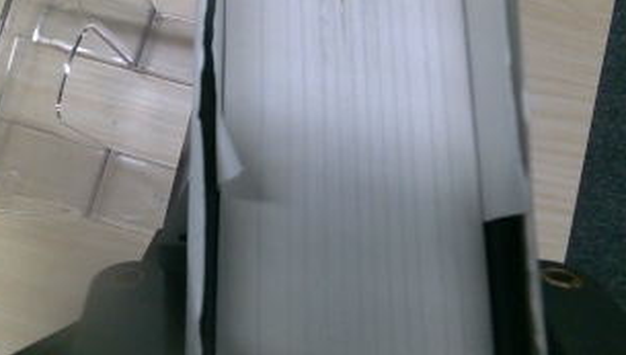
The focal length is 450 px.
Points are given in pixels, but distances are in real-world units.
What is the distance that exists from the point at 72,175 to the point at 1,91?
107 mm

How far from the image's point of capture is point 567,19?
299 millimetres

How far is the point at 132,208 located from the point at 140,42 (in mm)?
109

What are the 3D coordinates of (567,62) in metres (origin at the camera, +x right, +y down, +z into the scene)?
(0.161, -0.073, 0.297)

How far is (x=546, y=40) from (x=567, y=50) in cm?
1.4

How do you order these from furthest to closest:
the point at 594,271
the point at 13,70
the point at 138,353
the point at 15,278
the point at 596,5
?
the point at 594,271
the point at 596,5
the point at 15,278
the point at 13,70
the point at 138,353

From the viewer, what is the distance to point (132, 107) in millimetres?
280

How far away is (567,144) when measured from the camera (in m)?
0.29

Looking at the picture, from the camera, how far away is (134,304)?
0.07 meters

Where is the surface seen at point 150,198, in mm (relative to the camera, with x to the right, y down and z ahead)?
(-103, 13, 276)

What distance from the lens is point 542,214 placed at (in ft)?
0.94

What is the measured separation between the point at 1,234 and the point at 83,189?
6.1 centimetres

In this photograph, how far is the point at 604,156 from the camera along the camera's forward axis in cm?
94.7

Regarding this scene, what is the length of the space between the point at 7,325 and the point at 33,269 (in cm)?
3.8

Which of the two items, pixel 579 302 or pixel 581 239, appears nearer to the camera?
pixel 579 302

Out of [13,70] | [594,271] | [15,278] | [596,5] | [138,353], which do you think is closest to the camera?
[138,353]

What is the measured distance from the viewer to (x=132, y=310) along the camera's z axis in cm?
6.6

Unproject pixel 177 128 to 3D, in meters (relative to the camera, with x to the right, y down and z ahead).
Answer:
(-0.087, -0.032, 0.281)

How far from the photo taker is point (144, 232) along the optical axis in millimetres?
274

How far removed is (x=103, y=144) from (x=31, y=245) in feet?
0.26

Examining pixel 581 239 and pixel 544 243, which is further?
pixel 581 239

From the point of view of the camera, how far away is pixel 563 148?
11.49 inches

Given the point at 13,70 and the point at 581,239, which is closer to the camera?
the point at 13,70
